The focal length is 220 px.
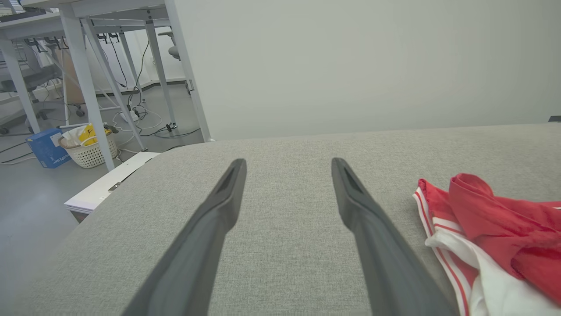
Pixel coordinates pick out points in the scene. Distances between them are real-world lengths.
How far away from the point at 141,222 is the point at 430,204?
14.53 inches

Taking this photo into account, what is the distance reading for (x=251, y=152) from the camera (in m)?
0.425

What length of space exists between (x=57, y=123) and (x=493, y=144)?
300.8 centimetres

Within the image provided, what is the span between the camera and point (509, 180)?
28.3 cm

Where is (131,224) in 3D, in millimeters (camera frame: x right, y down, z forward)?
(-211, 105, 294)

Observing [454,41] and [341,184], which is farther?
[454,41]

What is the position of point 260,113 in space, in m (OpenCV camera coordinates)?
(-0.067, -0.120, 0.714)

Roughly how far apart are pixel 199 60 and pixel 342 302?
0.686m

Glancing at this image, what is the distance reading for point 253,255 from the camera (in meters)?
0.232

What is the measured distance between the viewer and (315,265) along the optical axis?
0.215 meters

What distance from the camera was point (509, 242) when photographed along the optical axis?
0.547 ft

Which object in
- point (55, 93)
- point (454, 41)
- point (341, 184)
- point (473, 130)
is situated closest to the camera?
point (341, 184)

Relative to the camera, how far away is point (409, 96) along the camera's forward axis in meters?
0.636

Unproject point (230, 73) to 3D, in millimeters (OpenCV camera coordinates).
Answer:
(-153, -235, 656)

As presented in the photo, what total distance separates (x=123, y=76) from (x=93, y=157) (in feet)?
4.390

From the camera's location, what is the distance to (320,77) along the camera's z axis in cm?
63.4

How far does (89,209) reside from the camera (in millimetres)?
652

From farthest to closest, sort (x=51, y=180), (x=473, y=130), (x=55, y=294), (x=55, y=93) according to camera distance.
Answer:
(x=55, y=93), (x=51, y=180), (x=473, y=130), (x=55, y=294)

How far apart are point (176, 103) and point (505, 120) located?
2370mm

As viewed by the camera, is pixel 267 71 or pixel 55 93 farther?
pixel 55 93

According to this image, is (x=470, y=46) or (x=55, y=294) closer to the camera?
(x=55, y=294)

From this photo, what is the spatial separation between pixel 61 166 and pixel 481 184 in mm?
1969

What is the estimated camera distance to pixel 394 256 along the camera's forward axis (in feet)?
0.199
